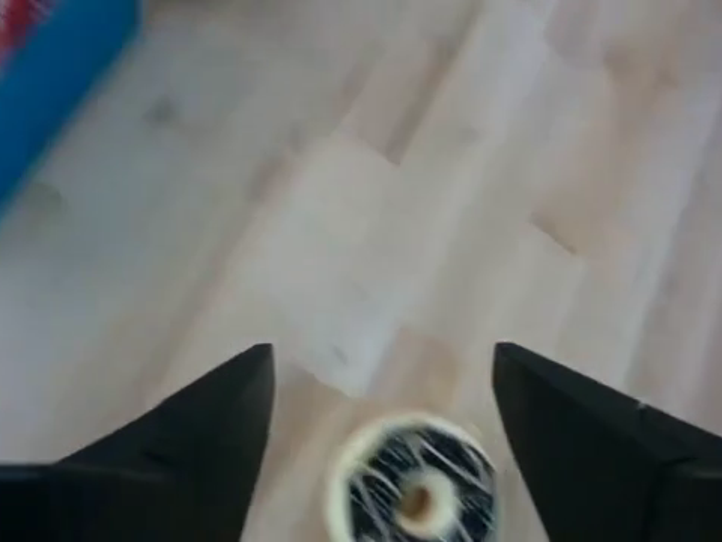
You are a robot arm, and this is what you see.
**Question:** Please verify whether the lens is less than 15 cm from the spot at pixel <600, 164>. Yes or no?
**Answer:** No

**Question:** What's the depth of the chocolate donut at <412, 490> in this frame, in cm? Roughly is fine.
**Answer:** ~22 cm

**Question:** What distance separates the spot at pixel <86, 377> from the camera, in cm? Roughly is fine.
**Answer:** ~23 cm

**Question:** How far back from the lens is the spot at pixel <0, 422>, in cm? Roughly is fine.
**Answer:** ~22 cm

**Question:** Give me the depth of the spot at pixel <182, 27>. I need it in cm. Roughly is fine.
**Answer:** ~28 cm

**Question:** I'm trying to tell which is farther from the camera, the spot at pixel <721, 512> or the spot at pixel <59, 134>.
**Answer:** The spot at pixel <59, 134>

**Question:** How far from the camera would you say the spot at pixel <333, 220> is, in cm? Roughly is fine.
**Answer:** ~27 cm

